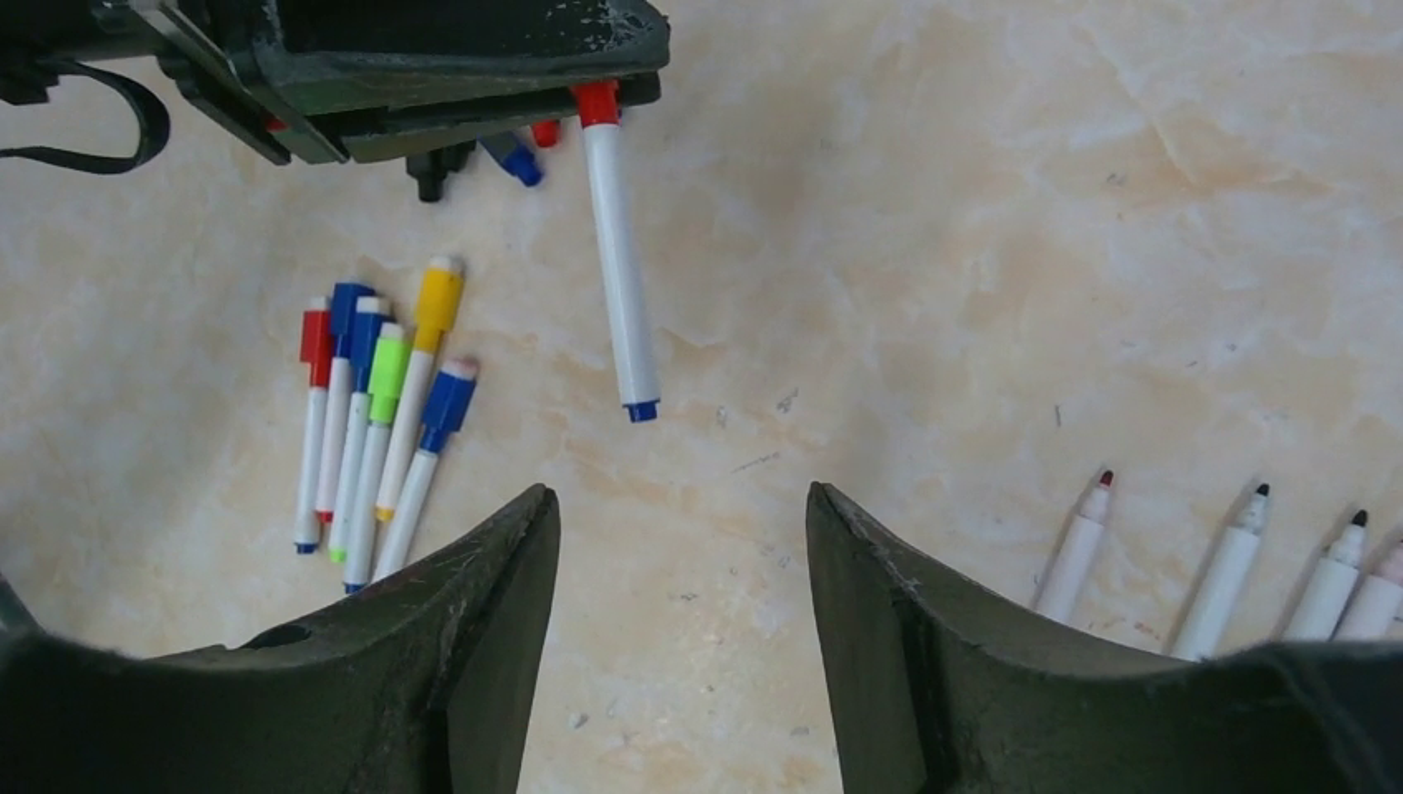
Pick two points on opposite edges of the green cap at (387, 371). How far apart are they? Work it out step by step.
Physical span ≈ 4.2 cm
Opposite edges: (378, 422), (397, 324)
Span in pixels = √((397 - 378)² + (422 - 324)²) = 100 px
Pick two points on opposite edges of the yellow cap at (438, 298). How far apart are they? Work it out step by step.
Physical span ≈ 4.0 cm
Opposite edges: (426, 351), (448, 258)
Span in pixels = √((448 - 426)² + (351 - 258)²) = 96 px
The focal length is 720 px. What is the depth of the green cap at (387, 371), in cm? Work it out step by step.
Depth = focal length · physical span / span in pixels = 720 · 4.2 / 100 = 30.2 cm
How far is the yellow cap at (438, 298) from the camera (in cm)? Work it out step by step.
Depth = focal length · physical span / span in pixels = 720 · 4.0 / 96 = 30.0 cm
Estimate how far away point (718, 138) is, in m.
0.281
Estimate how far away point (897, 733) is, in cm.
8.4
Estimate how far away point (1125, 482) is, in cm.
23.0
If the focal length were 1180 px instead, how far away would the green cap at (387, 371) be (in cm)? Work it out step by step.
Depth = focal length · physical span / span in pixels = 1180 · 4.2 / 100 = 49.6 cm
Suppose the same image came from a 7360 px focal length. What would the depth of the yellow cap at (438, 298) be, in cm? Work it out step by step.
Depth = focal length · physical span / span in pixels = 7360 · 4.0 / 96 = 306.7 cm
